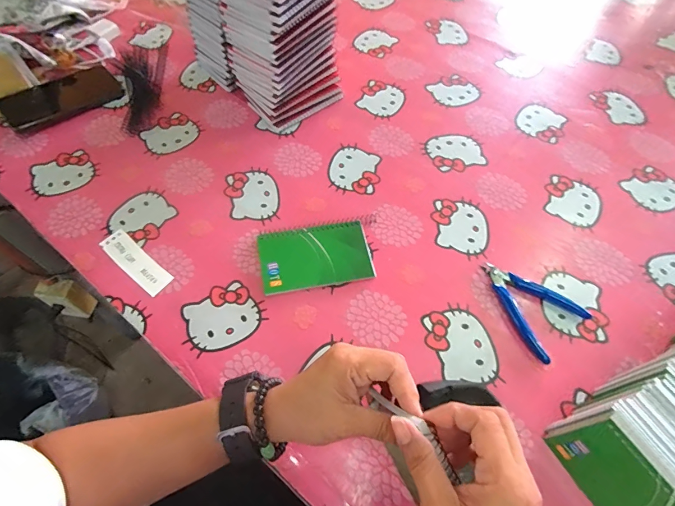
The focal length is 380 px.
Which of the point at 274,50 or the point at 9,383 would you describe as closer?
the point at 274,50

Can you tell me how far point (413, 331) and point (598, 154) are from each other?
0.410m

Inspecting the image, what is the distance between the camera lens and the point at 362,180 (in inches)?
20.79

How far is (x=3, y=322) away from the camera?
1.209 meters

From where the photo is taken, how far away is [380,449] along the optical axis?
0.365 m

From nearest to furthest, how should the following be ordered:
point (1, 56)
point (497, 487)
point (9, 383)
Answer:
point (497, 487) → point (1, 56) → point (9, 383)

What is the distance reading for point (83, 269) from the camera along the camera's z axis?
0.437m

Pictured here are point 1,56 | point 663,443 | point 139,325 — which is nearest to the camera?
point 663,443

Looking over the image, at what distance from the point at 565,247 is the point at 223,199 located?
1.459 feet

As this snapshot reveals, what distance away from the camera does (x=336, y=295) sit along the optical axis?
439 mm

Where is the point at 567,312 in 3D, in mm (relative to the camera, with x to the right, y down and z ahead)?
(263, 68, 446)

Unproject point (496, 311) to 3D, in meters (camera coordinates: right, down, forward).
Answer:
(0.181, 0.067, 0.440)

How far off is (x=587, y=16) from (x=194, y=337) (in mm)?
953

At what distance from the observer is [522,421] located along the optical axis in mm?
385

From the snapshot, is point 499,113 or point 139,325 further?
point 499,113

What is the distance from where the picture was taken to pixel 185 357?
39.7 centimetres

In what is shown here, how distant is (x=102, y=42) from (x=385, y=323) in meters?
0.638

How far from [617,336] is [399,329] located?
24.2 cm

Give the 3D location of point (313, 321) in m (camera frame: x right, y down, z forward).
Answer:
(-0.028, 0.077, 0.424)

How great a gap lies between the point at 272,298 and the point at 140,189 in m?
0.243

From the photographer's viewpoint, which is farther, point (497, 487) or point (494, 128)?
point (494, 128)

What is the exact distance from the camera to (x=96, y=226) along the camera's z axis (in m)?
0.466

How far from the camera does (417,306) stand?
1.441 ft
